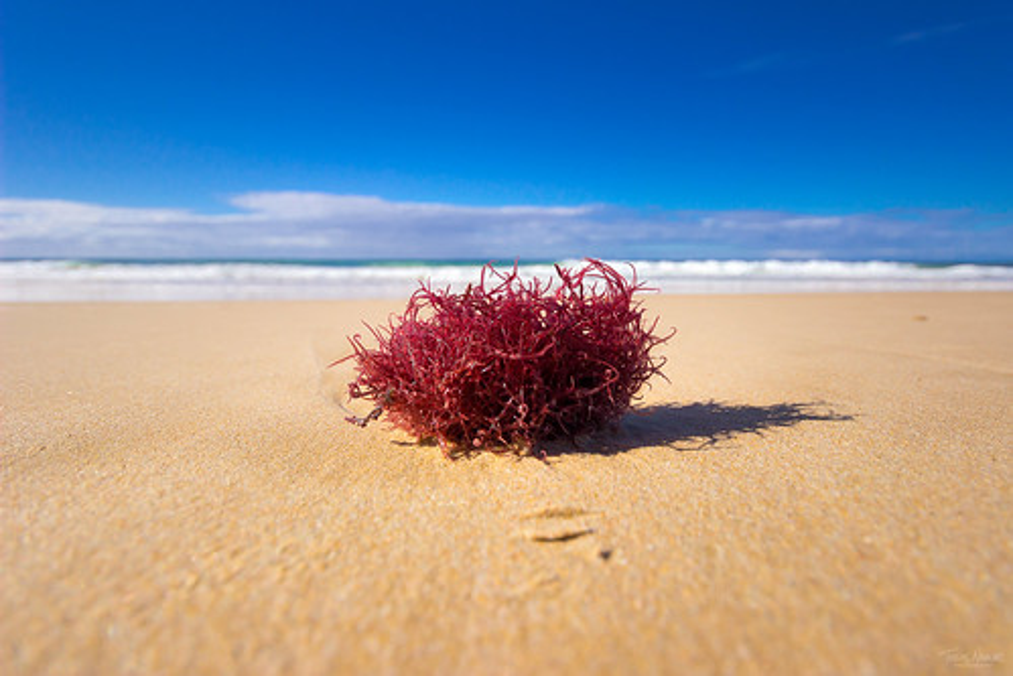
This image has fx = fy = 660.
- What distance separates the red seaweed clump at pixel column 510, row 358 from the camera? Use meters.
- 0.270 meters.
